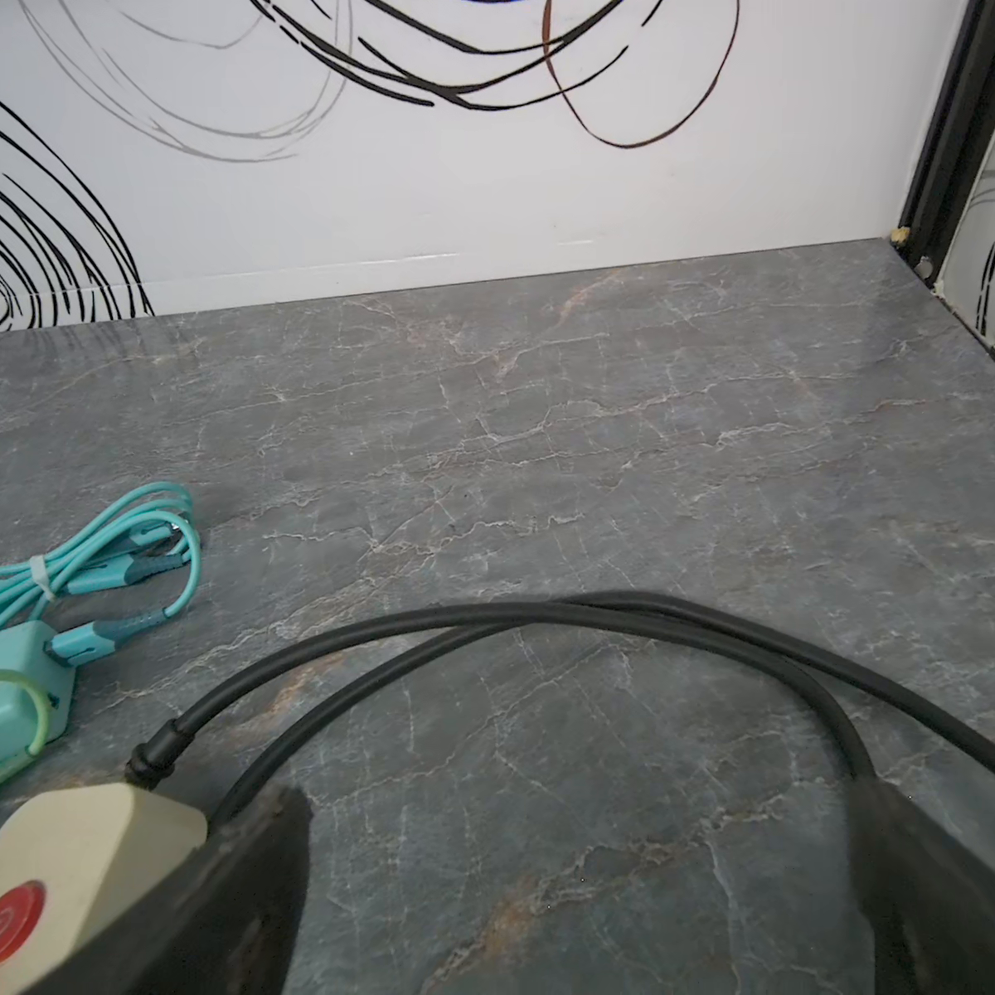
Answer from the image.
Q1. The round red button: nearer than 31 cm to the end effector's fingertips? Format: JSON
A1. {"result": true}

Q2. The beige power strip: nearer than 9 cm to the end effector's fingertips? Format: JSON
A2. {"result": false}

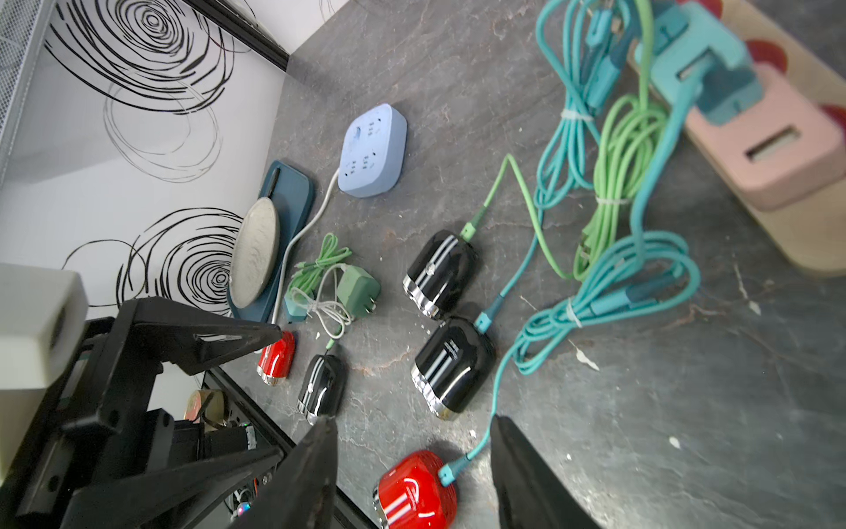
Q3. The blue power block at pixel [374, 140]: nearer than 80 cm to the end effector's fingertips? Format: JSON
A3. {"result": true}

